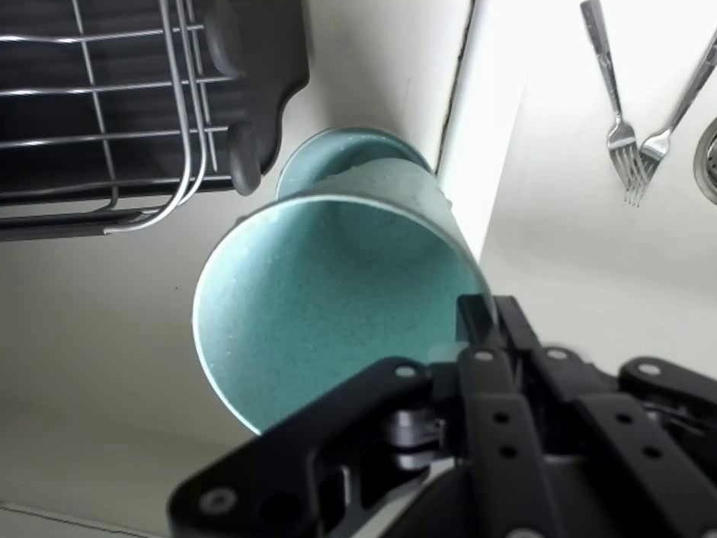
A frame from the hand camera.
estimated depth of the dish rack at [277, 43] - 38cm
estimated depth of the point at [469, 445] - 9cm
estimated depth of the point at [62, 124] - 39cm
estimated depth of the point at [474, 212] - 40cm
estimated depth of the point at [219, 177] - 38cm
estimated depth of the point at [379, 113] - 40cm
